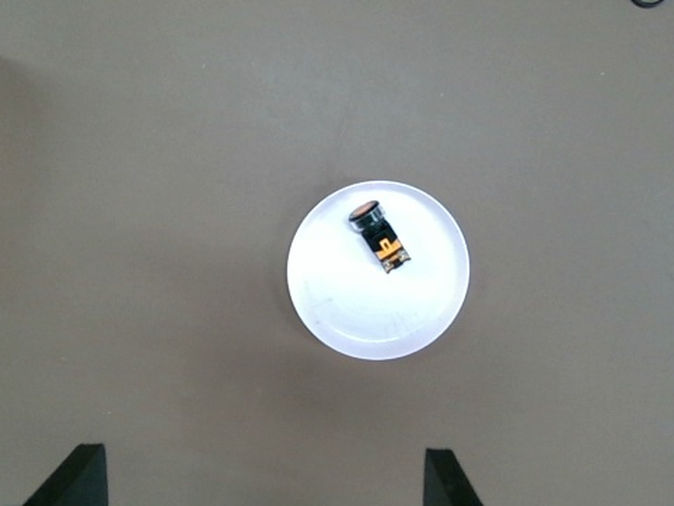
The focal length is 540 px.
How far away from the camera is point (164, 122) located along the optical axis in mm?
546

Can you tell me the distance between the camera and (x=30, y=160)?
547 millimetres

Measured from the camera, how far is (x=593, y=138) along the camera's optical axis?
55.9 cm

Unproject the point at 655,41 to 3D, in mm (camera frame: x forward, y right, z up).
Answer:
(548, 310, 207)

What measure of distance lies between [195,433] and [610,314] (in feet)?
1.53

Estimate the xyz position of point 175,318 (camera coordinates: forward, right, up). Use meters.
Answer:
(0.573, -0.173, -0.071)

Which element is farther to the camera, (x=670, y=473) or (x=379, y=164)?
(x=670, y=473)

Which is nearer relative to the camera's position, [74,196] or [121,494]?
[74,196]

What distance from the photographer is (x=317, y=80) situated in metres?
0.55

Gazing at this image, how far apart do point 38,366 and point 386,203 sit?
418mm

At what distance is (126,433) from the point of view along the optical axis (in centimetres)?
58.8

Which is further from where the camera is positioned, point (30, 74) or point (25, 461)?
point (25, 461)

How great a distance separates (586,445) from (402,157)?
0.37 metres

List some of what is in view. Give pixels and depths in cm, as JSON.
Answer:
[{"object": "switch", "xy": [380, 236], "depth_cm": 53.8}]

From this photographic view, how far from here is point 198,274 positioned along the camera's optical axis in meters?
0.57

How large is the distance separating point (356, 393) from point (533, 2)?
0.43m

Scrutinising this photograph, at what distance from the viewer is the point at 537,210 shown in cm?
56.8

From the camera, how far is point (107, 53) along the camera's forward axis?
1.757ft
